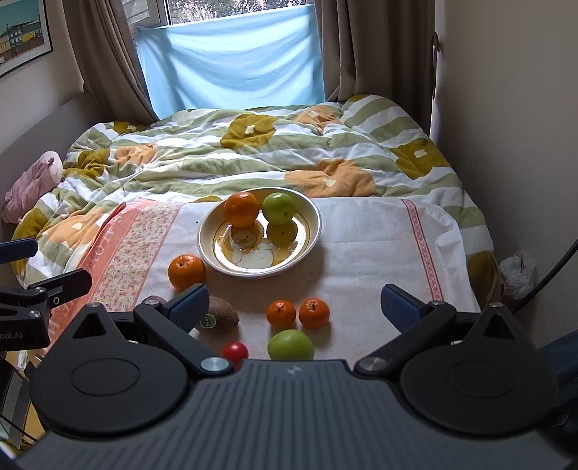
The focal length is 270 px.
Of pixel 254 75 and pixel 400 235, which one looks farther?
pixel 254 75

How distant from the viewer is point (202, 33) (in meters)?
1.269

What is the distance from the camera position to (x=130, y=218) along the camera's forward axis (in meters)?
0.529

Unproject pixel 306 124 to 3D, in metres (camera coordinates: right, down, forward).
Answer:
(0.061, -0.428, 1.128)

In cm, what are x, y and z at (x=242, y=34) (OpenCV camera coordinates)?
(-29.0, -109.9, 128.8)

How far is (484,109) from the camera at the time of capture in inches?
31.39

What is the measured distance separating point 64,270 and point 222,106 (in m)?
1.328

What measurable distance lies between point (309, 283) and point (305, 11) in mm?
1493

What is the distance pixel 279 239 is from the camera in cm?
43.9

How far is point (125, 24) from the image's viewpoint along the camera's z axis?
41.54 inches

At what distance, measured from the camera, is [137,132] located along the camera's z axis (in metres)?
1.338

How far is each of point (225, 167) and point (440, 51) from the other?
122.0cm

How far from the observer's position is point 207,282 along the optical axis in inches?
15.49

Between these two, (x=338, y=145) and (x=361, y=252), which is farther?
(x=338, y=145)

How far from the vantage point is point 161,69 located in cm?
141.1

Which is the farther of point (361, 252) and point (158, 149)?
point (158, 149)

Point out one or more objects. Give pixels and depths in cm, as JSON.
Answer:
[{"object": "plastic bag", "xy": [518, 269], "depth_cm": 60.3}, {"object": "small red fruit", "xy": [235, 351], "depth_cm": 28.6}, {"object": "green apple", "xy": [277, 208], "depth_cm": 43.5}, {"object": "stickered kiwi", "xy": [220, 314], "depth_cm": 31.3}, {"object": "wall", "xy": [505, 126], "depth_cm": 68.4}, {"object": "cream bowl", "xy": [312, 231], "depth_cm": 42.8}]

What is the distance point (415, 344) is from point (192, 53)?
1806mm
